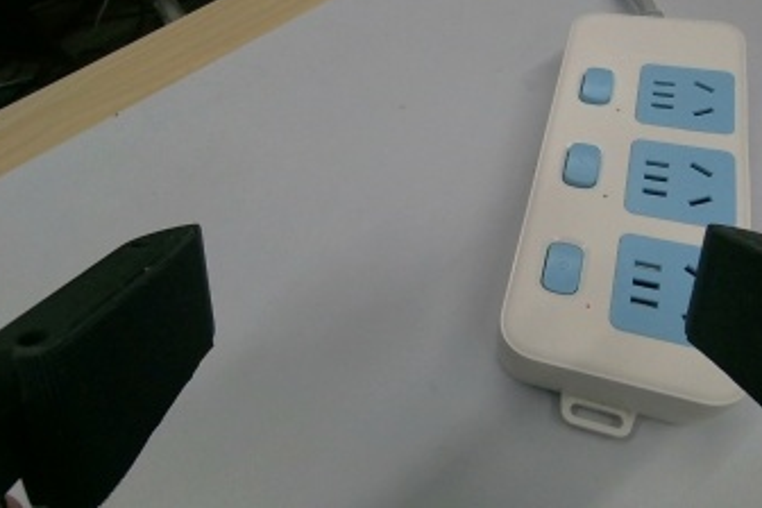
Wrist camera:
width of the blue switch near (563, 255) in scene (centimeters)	1.2
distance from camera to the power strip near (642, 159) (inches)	7.0
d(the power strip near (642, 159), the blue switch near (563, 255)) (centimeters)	5.1
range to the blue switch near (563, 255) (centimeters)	16.0
